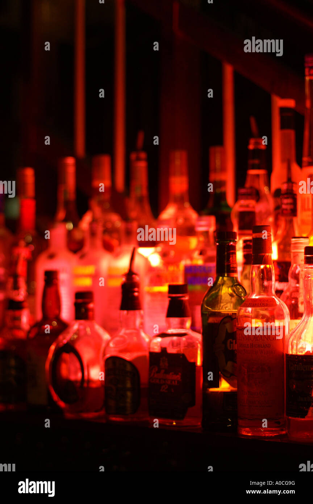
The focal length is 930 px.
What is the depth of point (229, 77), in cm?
185.6
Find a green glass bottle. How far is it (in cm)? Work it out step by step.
Location: (221, 338)
Edges: (218, 429), (225, 231)
Span in the image = √((225 - 218)² + (429 - 231)²) = 198 px
Physical span ≈ 28.1 cm
Distance = focal length × physical span / span in the image = 930 × 28.1 / 198 = 132.0 cm
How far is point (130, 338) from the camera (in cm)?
141.5
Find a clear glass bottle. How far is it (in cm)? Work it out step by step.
Location: (261, 346)
Edges: (259, 435), (264, 225)
Span in the image = √((264 - 259)² + (435 - 225)²) = 210 px
Physical span ≈ 28.5 cm
Distance = focal length × physical span / span in the image = 930 × 28.5 / 210 = 126.2 cm
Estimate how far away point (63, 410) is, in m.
1.47
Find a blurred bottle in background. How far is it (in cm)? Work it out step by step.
Location: (68, 202)
Edges: (64, 157), (73, 252)
Span in the image = √((73 - 64)² + (252 - 157)²) = 95 px
Physical span ≈ 18.3 cm
Distance = focal length × physical span / span in the image = 930 × 18.3 / 95 = 179.1 cm
